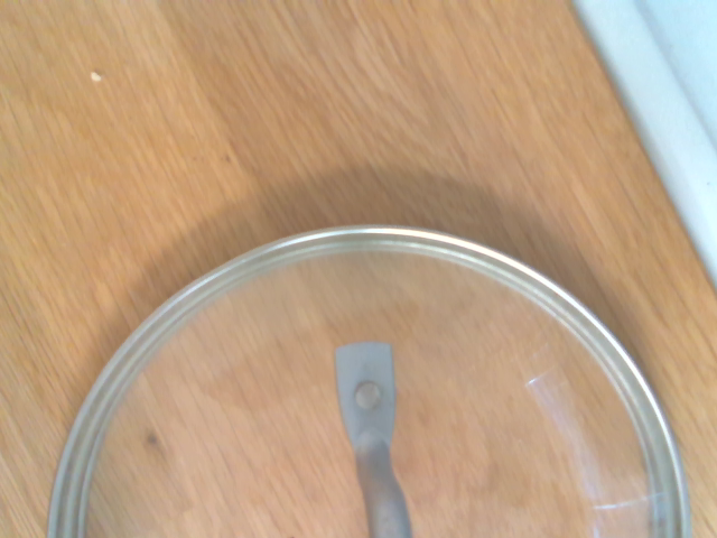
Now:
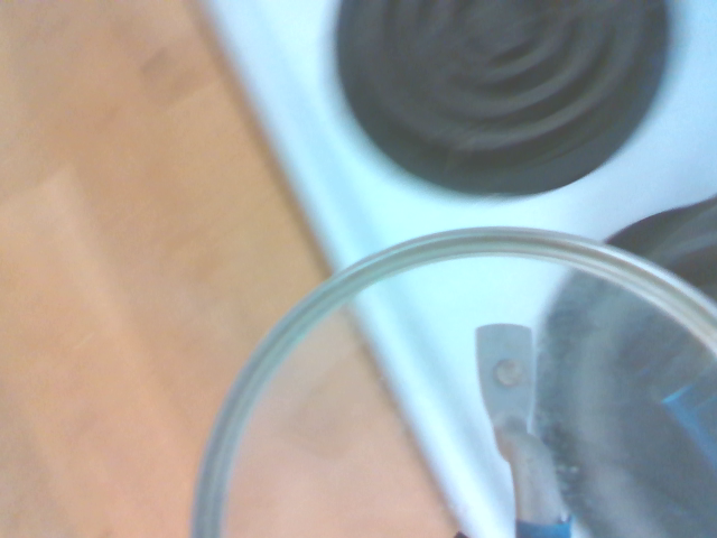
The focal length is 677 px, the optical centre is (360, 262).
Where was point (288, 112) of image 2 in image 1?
out of view
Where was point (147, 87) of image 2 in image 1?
out of view
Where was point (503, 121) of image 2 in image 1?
out of view
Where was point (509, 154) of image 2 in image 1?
out of view
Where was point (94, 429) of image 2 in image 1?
[129, 239]
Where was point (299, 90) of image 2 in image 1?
out of view
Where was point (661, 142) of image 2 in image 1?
out of view
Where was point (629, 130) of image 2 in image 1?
out of view
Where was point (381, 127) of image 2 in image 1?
out of view
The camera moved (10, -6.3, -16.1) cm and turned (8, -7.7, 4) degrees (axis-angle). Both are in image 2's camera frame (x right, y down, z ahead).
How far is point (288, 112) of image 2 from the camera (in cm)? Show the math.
Match in image 1: out of view, so can't triangulate
Depth by eye ~ 37.4 cm
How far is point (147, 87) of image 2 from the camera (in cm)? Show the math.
Match in image 1: out of view, so can't triangulate
Depth by eye ~ 38.3 cm
